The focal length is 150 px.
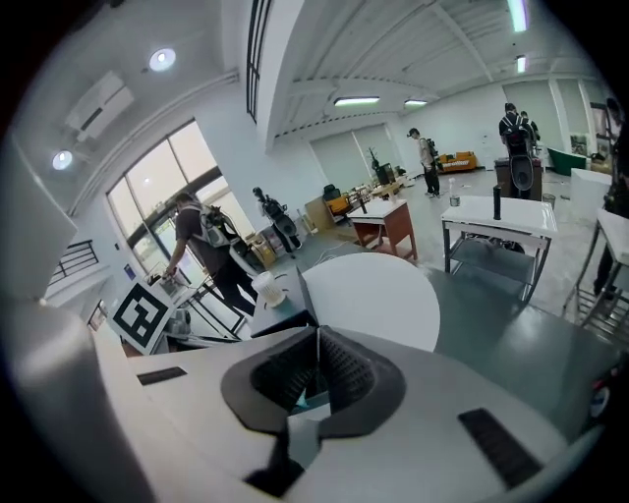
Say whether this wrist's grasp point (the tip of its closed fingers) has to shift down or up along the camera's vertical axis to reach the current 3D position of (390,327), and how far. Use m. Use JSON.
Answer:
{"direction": "down", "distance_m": 0.097}

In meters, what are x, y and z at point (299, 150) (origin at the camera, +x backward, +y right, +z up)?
(-3.788, -0.541, 2.999)

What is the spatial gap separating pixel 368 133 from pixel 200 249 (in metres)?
6.253

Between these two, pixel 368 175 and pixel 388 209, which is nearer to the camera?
pixel 388 209

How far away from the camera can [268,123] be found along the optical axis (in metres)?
2.129

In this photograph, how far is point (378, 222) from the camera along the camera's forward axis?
1.475 meters

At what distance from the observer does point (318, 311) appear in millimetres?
402

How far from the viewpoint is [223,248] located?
1213 mm

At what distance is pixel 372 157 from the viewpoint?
4.309 meters

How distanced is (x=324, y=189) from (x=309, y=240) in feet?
5.510

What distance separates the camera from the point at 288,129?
3.272 metres

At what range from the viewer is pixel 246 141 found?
3.210 m

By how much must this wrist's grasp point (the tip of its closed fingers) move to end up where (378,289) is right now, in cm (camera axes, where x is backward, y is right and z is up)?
(-26.7, 16.8, -4.0)

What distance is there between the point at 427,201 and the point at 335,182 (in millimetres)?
2746

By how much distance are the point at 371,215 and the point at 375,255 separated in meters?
1.173

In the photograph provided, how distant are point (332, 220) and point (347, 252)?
102.95 inches

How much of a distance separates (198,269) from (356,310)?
4965 millimetres

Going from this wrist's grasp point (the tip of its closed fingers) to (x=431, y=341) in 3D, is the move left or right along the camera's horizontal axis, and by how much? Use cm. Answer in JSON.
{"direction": "right", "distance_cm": 20.6}

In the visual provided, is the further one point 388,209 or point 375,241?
point 375,241

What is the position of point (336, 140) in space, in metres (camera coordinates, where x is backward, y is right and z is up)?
(-4.169, 0.608, 3.713)

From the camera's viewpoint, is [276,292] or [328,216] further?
[328,216]

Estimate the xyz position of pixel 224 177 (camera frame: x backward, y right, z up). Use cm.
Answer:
(-331.0, -247.0, 204.1)

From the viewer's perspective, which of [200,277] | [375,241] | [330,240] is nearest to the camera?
[375,241]

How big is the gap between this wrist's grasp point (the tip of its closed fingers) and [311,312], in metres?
0.244

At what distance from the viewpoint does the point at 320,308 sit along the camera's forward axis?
40.9cm

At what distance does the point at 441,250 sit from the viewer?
163.6 cm

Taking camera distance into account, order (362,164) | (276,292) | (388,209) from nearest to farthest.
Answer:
(276,292), (388,209), (362,164)
